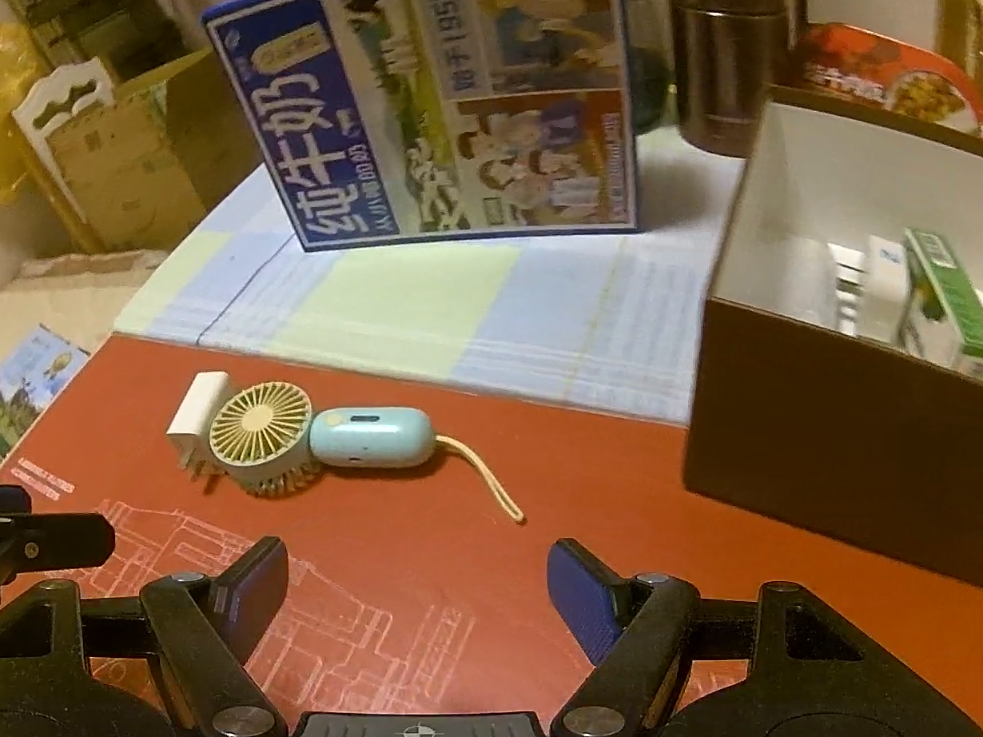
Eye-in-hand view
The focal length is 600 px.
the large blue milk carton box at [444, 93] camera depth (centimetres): 35.6
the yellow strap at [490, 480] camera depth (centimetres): 29.7
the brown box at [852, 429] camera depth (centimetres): 18.2
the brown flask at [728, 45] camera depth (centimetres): 38.5
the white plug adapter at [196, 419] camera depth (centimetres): 33.7
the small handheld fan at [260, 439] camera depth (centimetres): 32.2
